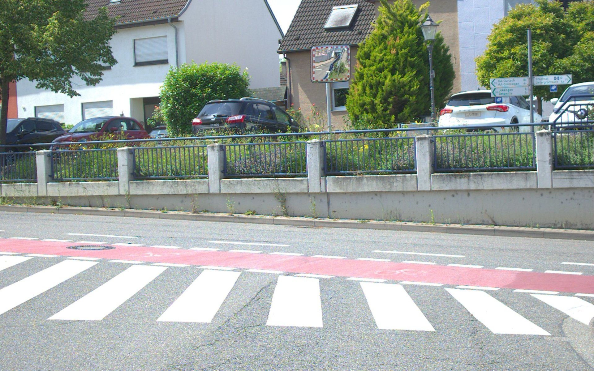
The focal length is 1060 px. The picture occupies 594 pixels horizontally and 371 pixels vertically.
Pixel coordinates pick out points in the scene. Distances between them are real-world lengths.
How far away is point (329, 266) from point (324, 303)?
3767mm

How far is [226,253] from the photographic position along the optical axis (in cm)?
1626

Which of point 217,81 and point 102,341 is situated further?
point 217,81

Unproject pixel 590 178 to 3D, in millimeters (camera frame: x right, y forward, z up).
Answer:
(5979, 21457, 67)

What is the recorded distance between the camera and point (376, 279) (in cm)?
1358

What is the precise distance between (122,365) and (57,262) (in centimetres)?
710

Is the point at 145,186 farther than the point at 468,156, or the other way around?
the point at 145,186

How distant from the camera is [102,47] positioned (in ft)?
103

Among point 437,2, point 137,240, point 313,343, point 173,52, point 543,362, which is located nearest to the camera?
point 543,362

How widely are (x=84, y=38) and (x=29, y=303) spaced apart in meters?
19.9

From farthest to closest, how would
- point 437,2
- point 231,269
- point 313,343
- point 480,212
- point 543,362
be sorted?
point 437,2 > point 480,212 > point 231,269 > point 313,343 > point 543,362

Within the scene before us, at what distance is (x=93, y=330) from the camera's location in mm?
9179

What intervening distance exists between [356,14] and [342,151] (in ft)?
76.8

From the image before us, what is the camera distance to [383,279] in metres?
13.5

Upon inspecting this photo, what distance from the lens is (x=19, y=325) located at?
31.0ft

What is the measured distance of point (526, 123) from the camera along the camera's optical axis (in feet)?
83.3

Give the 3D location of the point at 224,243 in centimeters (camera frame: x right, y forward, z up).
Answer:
(-120, 1806, -105)

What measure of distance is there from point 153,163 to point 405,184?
687cm

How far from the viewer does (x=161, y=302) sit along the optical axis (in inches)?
432

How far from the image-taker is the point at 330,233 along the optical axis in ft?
70.4

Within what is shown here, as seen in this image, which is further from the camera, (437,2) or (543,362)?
(437,2)

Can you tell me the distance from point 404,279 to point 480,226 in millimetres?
8962

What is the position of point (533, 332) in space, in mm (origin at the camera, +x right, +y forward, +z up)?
(2156, 9584, -1351)
